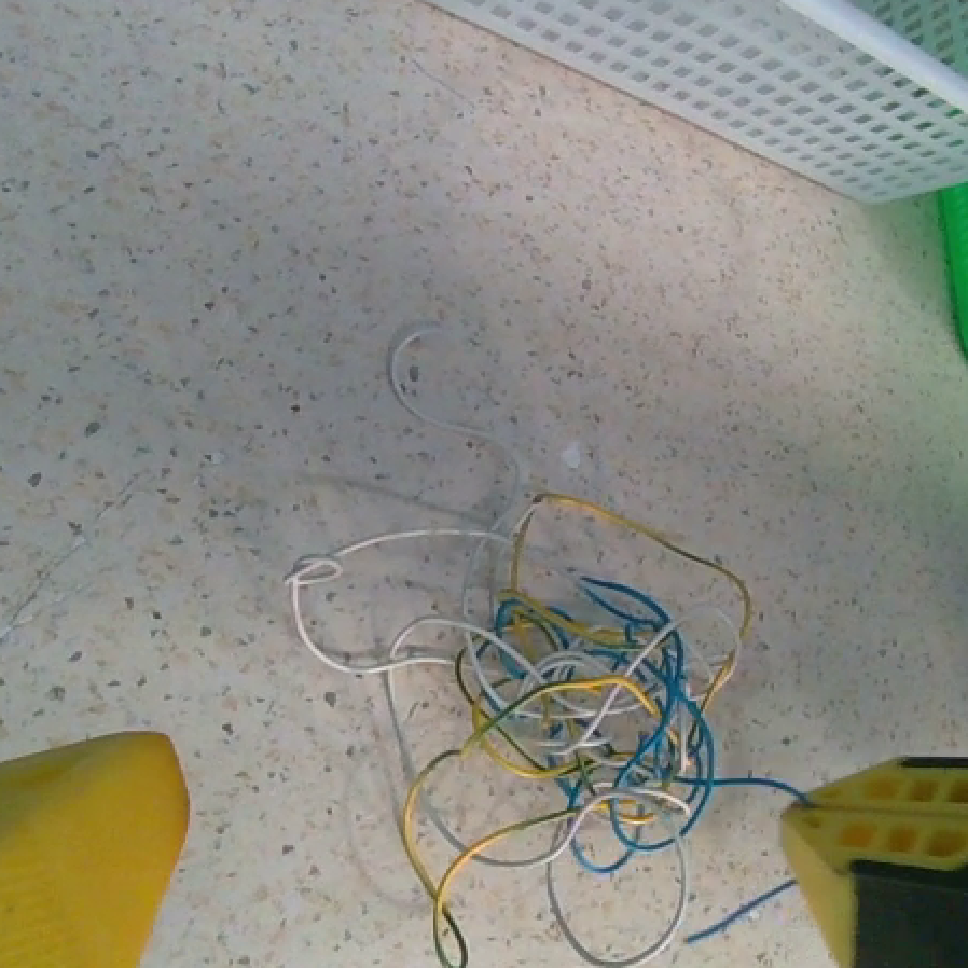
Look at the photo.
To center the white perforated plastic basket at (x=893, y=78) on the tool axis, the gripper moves 10.9 cm to the right and 6.3 cm up.
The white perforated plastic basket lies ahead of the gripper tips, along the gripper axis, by 27.9 cm.
